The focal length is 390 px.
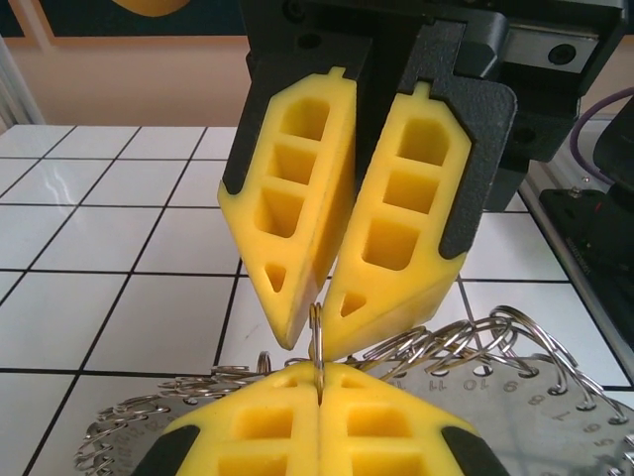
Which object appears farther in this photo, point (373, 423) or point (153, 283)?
point (153, 283)

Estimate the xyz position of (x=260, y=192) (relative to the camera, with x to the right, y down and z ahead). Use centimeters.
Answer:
(-1.3, -1.1, 9.3)

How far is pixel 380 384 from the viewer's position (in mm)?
80

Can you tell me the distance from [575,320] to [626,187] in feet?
0.37

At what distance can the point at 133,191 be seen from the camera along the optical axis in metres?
0.46

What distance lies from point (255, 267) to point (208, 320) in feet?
0.82

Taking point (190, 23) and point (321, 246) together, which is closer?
point (321, 246)

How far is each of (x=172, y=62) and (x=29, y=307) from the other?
405mm

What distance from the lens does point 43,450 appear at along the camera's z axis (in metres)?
0.25

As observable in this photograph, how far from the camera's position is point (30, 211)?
43.3cm

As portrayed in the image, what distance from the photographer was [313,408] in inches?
2.77

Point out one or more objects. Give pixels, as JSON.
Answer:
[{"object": "keyring", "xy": [561, 374]}, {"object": "split ring", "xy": [315, 321]}]

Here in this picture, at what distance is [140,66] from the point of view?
58.3 cm

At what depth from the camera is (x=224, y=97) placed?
23.83 inches

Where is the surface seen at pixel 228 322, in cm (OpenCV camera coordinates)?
(-7.1, 6.8, 32.1)

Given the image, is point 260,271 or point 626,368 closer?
point 260,271

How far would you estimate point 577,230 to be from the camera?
1.269ft

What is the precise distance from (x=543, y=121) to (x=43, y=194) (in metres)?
0.52
